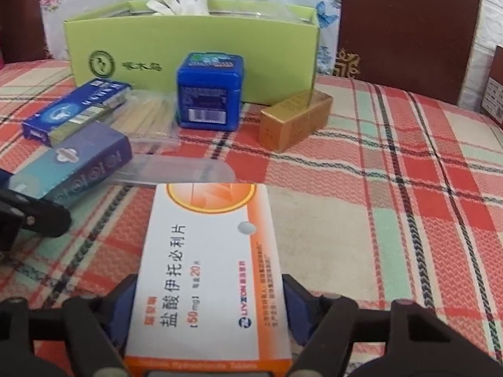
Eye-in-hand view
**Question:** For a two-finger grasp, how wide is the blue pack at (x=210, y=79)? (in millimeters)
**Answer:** 52

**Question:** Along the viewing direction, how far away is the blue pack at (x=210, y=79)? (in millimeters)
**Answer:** 256

